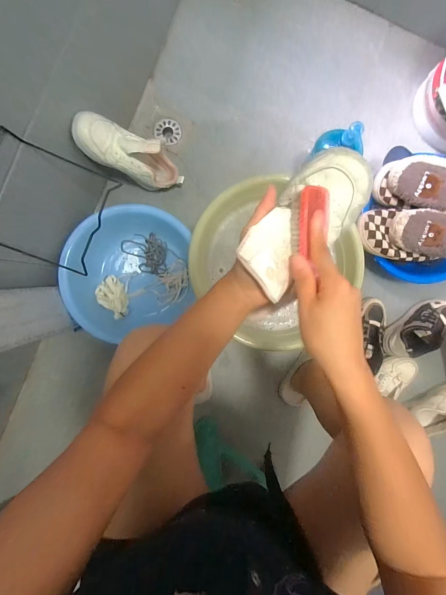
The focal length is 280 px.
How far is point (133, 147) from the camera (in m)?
0.585
